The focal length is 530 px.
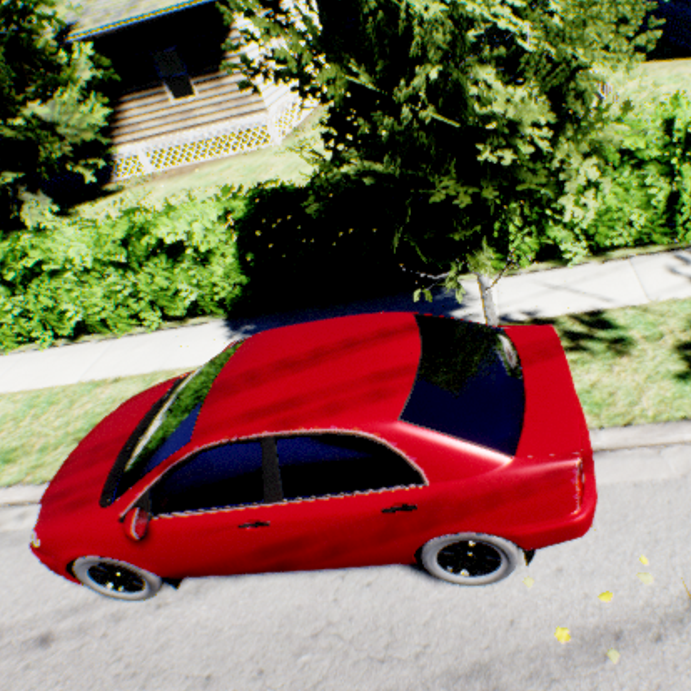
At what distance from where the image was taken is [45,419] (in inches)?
310

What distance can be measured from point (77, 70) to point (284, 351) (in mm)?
16482

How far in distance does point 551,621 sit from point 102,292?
25.8 feet

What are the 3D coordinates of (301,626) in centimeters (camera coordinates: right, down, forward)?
(-31, 220, 427)

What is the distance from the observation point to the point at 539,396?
3776 millimetres

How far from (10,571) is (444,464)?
15.8ft

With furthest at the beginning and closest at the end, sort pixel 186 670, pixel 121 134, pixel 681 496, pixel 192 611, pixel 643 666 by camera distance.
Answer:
pixel 121 134 → pixel 192 611 → pixel 186 670 → pixel 681 496 → pixel 643 666

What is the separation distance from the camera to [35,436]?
299 inches

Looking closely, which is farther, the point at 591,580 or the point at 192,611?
the point at 192,611

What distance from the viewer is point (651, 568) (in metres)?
3.67

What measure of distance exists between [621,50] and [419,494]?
3.19 metres

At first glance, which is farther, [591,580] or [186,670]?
[186,670]

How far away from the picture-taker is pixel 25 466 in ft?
23.2

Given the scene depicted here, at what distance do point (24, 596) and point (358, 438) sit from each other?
4007 millimetres

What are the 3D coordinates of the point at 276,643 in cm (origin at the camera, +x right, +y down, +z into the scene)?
(-50, 229, 423)

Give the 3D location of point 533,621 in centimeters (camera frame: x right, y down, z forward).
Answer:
(135, 197, 368)

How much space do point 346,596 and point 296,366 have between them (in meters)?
1.90

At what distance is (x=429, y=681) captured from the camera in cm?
362

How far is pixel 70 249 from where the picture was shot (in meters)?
8.55

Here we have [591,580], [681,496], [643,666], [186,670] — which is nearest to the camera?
[643,666]

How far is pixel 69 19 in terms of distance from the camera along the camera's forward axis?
1769 cm

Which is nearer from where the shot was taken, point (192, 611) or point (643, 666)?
point (643, 666)

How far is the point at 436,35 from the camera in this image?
134 inches
